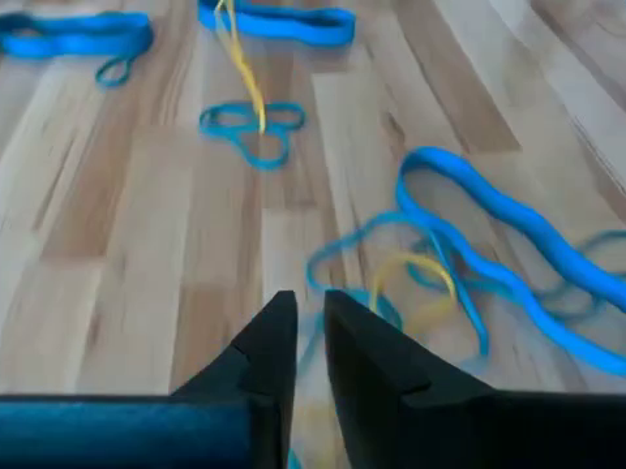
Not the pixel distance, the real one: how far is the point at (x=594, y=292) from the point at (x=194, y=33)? ~362 millimeters
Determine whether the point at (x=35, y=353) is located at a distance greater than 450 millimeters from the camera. no
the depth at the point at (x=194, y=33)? ~378 millimeters
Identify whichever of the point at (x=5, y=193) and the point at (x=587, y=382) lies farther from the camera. the point at (x=5, y=193)
